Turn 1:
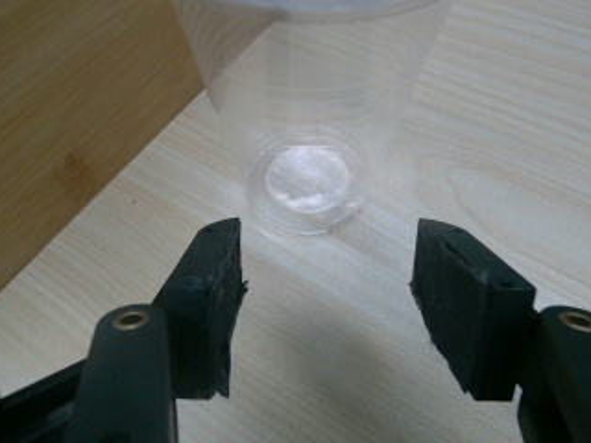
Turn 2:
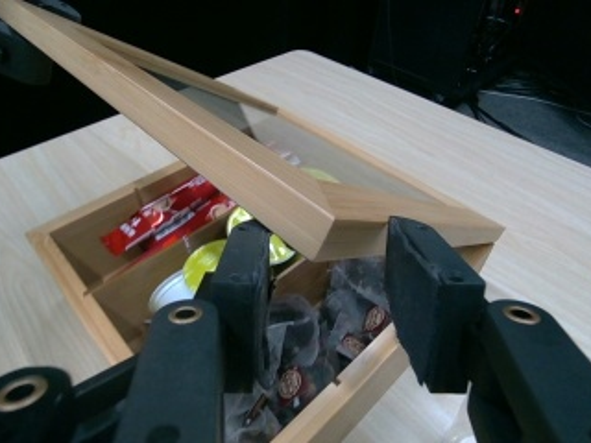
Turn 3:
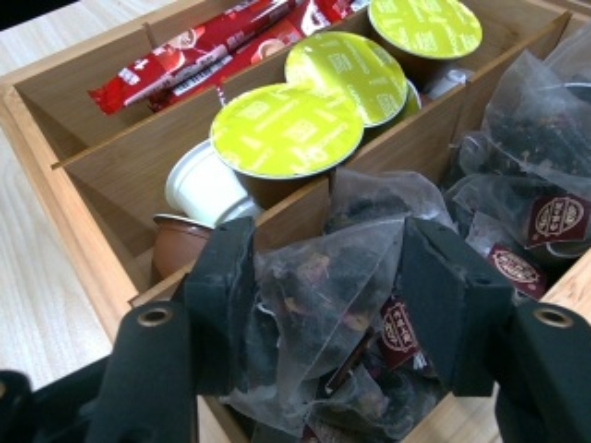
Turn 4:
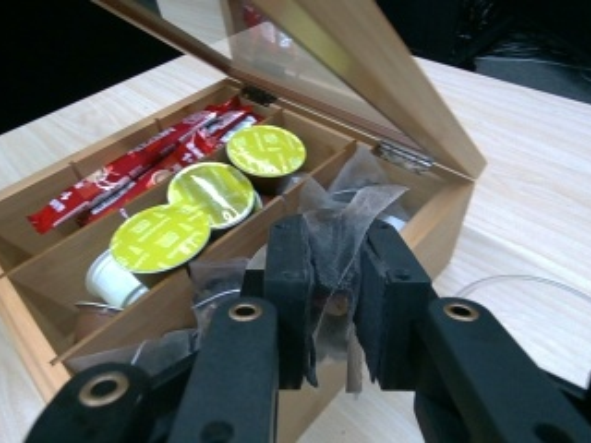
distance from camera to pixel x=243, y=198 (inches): 10.0
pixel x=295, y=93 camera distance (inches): 11.7
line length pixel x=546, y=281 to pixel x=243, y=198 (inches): 8.3
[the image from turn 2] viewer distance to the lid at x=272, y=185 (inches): 3.7
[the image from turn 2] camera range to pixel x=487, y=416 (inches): 2.6
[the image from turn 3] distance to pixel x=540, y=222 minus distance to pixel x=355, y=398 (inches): 0.9
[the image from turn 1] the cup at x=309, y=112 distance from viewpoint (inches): 3.4
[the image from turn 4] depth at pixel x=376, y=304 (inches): 3.0
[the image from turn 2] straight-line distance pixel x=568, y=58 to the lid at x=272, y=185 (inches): 80.7
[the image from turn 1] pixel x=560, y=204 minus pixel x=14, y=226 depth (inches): 0.9
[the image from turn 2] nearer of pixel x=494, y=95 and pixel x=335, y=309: pixel x=335, y=309
